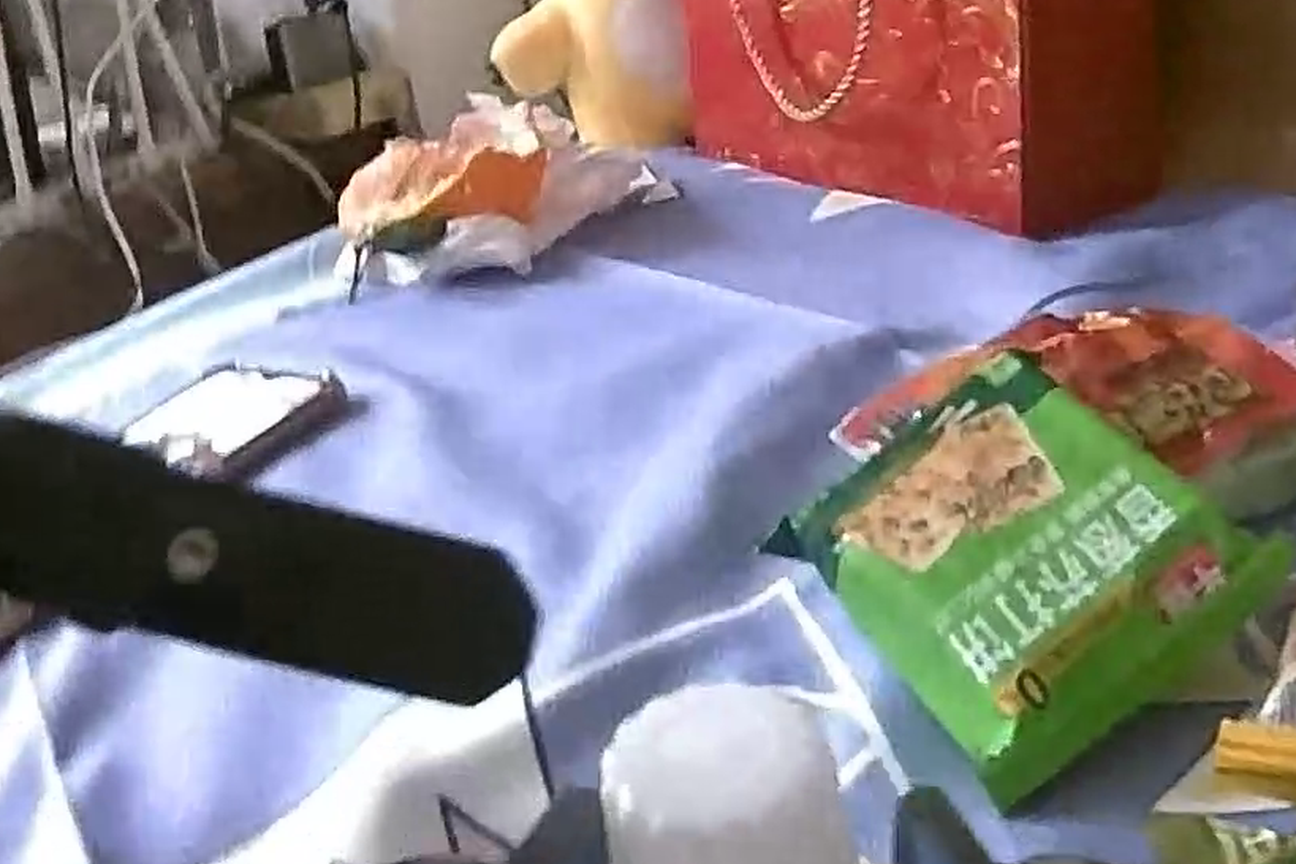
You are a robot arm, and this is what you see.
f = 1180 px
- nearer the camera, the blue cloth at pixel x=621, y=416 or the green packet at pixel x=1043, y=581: The green packet.
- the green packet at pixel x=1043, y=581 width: 0.060 m.
